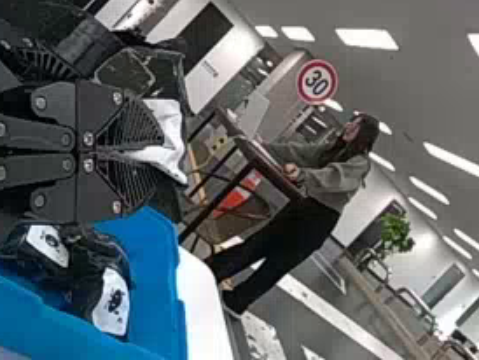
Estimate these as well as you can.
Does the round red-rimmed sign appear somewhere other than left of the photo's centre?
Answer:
Yes.
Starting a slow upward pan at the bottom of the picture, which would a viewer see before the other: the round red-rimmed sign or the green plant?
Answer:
The green plant.
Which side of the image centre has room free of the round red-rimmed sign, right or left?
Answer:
Left.
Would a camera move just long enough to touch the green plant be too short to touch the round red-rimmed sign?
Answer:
No.
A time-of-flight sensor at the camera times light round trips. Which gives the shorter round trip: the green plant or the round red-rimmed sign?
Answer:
The round red-rimmed sign.
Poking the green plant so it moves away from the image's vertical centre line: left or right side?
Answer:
Left.
